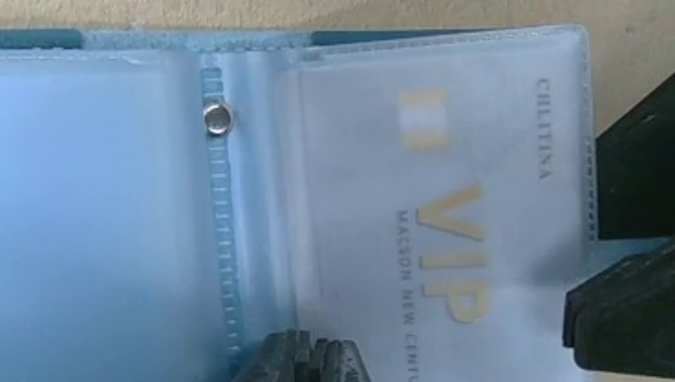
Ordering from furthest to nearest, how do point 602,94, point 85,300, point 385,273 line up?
point 602,94
point 385,273
point 85,300

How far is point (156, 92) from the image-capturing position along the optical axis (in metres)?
0.134

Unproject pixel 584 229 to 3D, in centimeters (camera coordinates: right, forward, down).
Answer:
(4.8, 15.1, 0.7)

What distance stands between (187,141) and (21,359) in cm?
4.5

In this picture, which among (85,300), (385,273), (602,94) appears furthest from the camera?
(602,94)

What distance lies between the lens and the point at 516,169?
0.488ft

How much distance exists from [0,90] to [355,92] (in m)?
0.060

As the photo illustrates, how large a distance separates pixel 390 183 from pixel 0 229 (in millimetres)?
67

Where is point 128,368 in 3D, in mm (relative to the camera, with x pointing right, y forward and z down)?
(-35, 132, 30)

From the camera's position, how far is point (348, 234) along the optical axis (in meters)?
0.148

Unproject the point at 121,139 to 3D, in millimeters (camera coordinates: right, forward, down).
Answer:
(-35, 131, -8)

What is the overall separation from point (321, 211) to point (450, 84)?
0.033 meters

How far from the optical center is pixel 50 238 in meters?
0.125

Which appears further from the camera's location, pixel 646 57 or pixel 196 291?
pixel 646 57

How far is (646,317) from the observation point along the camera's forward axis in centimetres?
11.7

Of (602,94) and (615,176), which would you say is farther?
(602,94)

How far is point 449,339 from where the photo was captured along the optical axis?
0.152 metres

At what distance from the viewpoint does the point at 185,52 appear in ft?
0.460

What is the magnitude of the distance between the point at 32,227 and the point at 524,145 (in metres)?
0.087

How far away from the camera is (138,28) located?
0.140 meters

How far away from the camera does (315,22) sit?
0.506 ft

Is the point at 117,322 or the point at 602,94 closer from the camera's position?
the point at 117,322

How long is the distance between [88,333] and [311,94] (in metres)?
0.057
